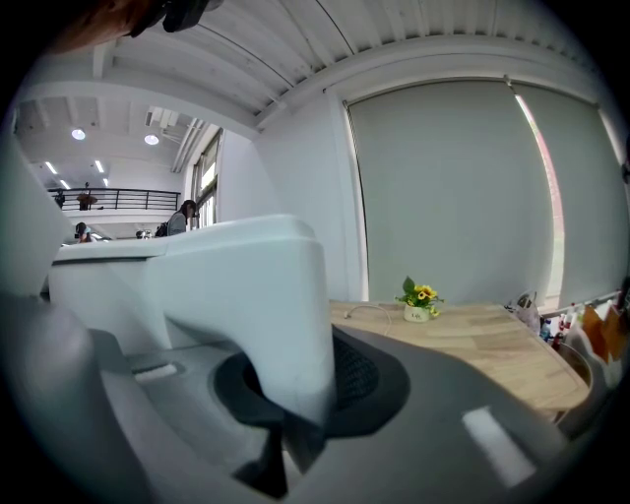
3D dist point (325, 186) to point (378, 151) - 0.535 m
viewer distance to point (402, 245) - 0.995 m
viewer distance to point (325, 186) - 1.140 m
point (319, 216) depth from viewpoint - 1.184 m
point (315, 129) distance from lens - 1.151 m
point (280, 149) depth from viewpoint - 1.388 m
